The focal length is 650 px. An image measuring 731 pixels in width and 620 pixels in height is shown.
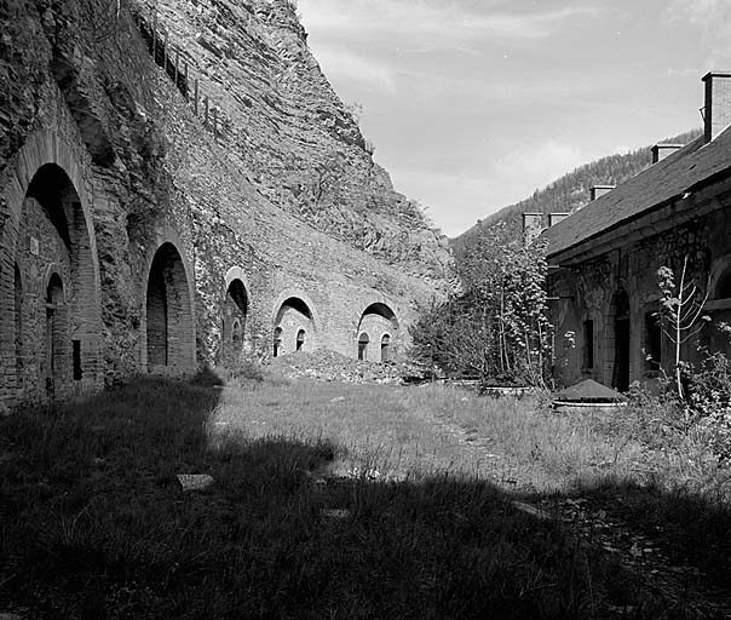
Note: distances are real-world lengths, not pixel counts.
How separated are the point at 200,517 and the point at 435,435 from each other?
16.7 ft

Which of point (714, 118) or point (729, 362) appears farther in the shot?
point (714, 118)

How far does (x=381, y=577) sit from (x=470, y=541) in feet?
2.87

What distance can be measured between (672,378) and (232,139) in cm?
2592

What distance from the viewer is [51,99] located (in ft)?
30.2

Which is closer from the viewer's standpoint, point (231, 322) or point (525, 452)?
point (525, 452)

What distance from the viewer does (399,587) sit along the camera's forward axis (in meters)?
3.34

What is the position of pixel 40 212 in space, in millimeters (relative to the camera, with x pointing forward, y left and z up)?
(9680, 4823, 1446)

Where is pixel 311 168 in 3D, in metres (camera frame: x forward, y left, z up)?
(37.22, 3.07, 8.05)

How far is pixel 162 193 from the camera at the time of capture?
15.2m

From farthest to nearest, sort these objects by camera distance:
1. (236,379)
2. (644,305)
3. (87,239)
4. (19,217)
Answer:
(236,379), (644,305), (87,239), (19,217)

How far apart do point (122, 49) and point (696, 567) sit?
47.1 feet

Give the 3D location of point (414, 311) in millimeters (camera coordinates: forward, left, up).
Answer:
(36344, -2731, -101)

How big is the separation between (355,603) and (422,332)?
2321 centimetres

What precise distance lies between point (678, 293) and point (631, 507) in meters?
7.09

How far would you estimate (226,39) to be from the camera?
35594 millimetres

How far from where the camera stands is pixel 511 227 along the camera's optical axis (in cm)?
2033

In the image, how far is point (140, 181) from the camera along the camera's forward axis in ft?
43.8

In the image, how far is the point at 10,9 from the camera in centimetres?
743

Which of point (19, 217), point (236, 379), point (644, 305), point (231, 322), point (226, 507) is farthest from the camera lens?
point (231, 322)

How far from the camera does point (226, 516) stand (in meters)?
4.47

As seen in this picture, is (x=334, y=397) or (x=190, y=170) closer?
(x=334, y=397)

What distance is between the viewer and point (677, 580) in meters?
3.86
